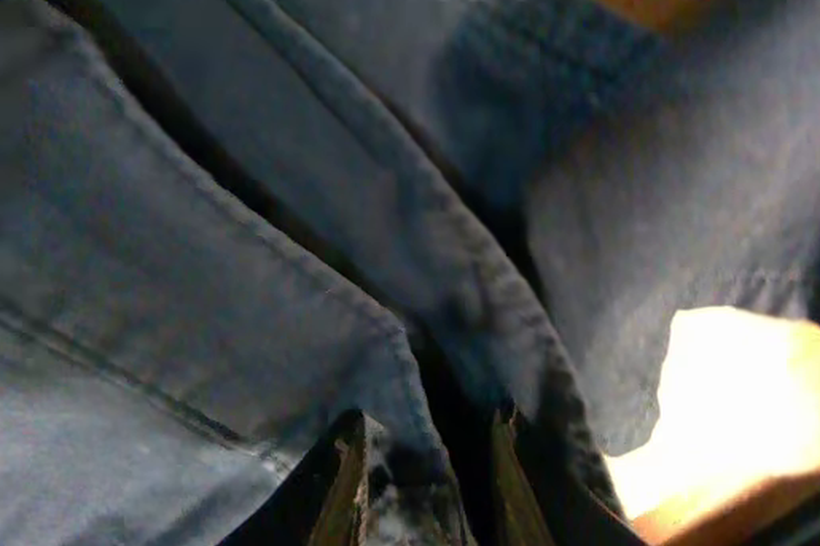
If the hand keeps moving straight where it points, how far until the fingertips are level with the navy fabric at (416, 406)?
1.8 centimeters forward.

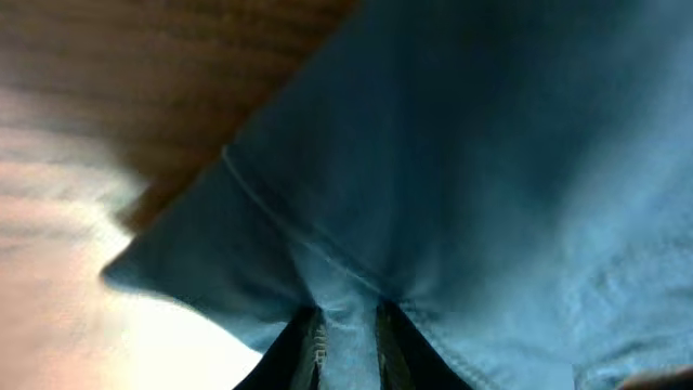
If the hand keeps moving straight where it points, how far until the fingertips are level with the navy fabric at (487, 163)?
2.0 centimeters forward.

